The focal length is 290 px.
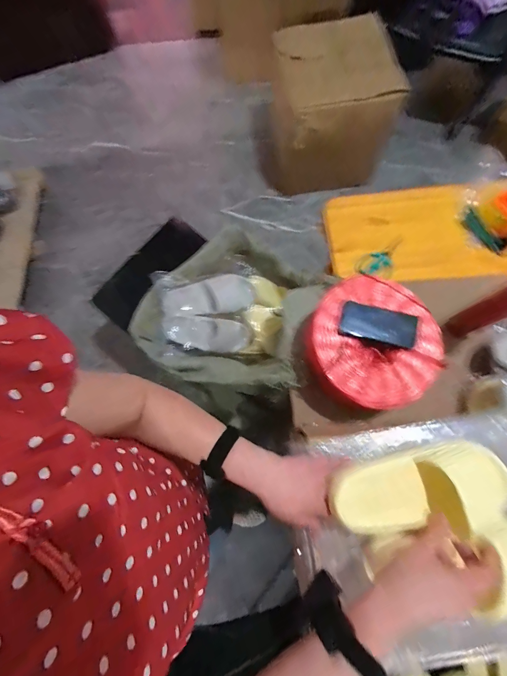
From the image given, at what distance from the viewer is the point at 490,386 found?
669 mm

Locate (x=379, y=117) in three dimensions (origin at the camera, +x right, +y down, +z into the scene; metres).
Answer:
(0.604, -1.062, 1.413)

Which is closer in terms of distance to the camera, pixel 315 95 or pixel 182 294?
pixel 182 294

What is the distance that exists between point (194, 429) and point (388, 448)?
297 millimetres

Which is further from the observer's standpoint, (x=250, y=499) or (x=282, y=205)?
(x=282, y=205)

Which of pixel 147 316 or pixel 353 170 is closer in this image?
pixel 147 316

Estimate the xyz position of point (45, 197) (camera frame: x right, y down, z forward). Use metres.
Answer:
(-1.134, -0.768, 1.606)

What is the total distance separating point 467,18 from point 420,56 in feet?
0.69

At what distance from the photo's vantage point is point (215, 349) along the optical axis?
86.4 cm

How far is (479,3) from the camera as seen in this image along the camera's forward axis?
1.34 meters

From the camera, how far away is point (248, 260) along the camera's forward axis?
2.969ft

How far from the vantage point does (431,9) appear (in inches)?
55.25

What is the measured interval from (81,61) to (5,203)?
102.2 cm

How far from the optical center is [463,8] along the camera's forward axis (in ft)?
4.51

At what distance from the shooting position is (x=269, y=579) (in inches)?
41.28

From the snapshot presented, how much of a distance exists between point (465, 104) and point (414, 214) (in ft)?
4.42

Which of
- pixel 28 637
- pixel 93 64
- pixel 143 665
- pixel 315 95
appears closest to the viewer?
pixel 28 637

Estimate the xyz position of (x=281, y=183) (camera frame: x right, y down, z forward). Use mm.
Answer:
(174, -954, 1816)

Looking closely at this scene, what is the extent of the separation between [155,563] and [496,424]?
1.717 ft

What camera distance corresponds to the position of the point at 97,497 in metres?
0.23

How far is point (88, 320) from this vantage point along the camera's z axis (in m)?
1.49

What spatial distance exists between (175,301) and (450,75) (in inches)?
76.76

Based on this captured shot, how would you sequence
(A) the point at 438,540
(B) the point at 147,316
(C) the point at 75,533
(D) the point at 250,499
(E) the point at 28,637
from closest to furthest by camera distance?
(E) the point at 28,637 < (C) the point at 75,533 < (A) the point at 438,540 < (B) the point at 147,316 < (D) the point at 250,499
